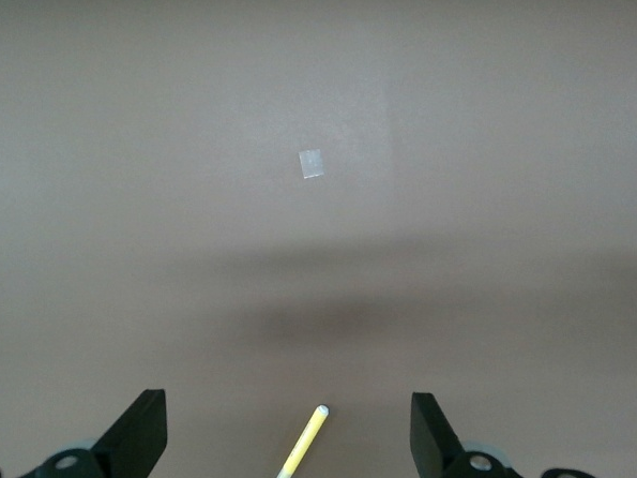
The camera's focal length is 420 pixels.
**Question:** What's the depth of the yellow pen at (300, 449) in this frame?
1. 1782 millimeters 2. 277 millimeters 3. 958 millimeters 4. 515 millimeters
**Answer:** 4

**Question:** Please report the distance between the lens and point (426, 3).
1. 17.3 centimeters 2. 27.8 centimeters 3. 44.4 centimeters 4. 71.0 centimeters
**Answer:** 3

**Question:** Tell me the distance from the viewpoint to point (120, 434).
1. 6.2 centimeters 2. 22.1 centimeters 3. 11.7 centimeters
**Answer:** 3

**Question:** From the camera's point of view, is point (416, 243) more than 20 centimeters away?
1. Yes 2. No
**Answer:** 1

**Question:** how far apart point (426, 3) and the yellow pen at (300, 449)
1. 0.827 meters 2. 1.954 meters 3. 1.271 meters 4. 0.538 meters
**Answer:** 4

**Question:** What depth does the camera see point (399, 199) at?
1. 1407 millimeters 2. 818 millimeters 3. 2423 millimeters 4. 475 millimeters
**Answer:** 4

